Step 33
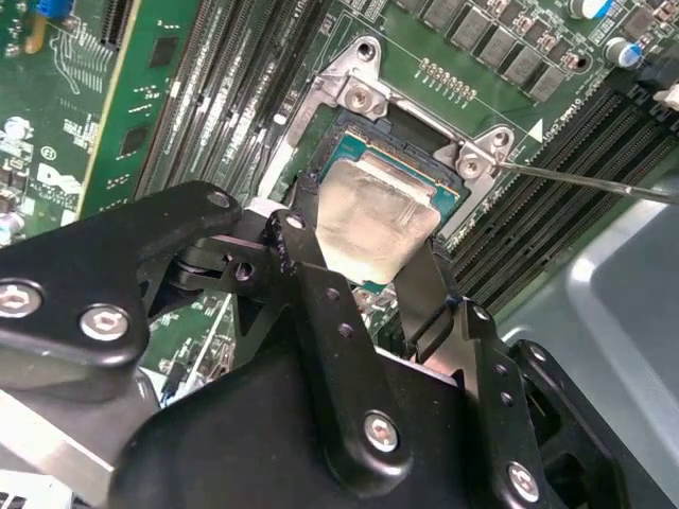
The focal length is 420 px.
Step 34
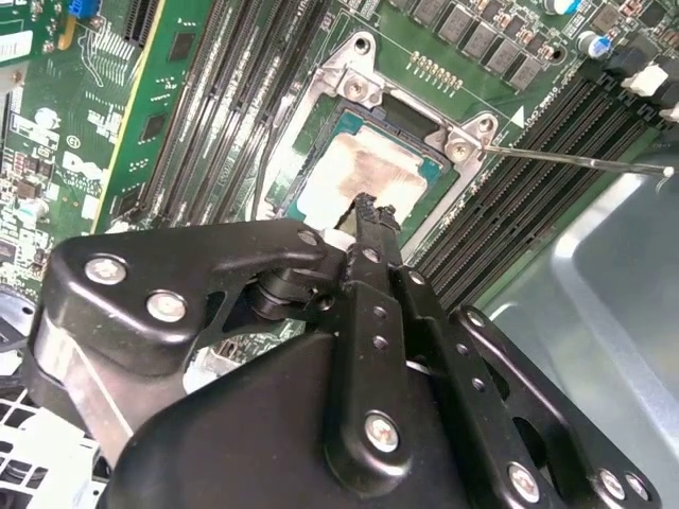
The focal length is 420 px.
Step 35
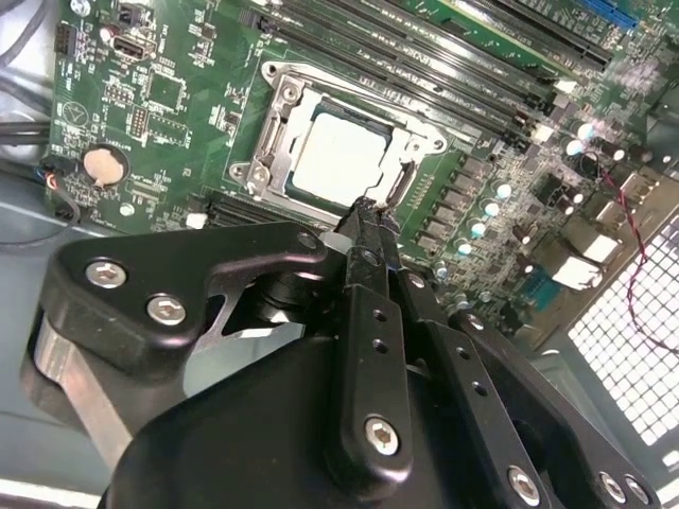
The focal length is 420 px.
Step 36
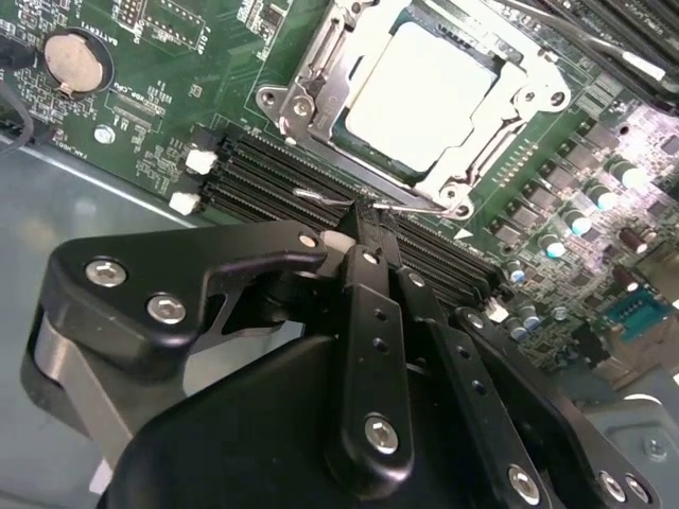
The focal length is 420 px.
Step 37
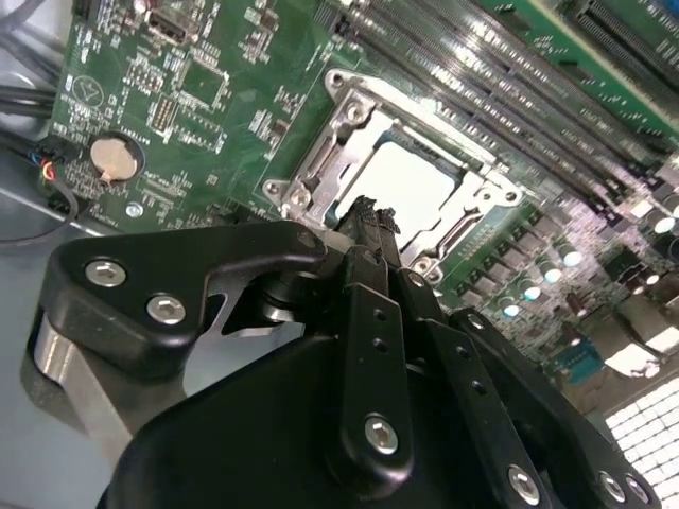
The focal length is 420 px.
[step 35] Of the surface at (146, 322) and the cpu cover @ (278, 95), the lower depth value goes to the surface at (146, 322).
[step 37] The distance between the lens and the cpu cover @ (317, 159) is 17.9 cm.
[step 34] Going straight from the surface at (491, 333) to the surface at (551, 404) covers 2.4 cm.
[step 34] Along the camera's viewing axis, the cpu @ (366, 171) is 16.5 cm out.
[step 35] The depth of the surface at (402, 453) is 6.2 cm.
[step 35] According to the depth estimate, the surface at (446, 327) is 10.0 cm from the camera.
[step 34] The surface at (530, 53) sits 14.7 cm from the camera.
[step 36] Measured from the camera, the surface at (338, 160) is 17.2 cm away.
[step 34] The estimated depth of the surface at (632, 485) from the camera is 8.3 cm.
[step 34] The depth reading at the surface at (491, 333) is 11.6 cm.
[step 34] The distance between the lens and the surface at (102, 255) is 7.2 cm.
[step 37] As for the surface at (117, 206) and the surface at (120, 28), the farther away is the surface at (117, 206).
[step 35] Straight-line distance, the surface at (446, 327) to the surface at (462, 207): 15.8 cm.
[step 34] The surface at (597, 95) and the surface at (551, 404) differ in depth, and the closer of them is the surface at (551, 404).
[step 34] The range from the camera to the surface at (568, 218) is 18.5 cm.
